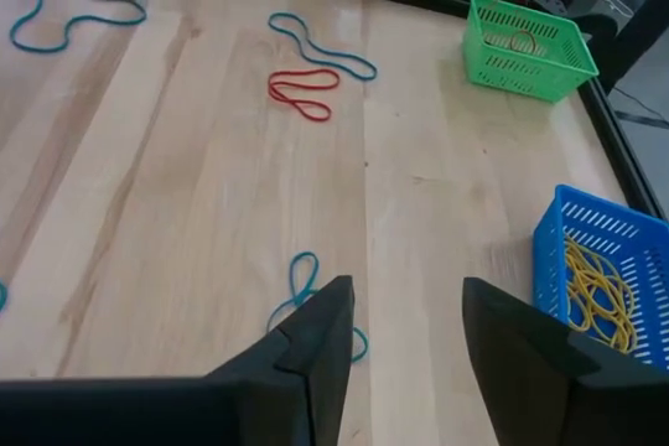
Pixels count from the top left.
For a person standing where the camera is and facing the same way, which hand, right or left, is nearer to the green basket at (527, 57)?
=> right
If the centre marker had to be moved to sit on the blue basket at (621, 233), should the marker go right or left?
=> right
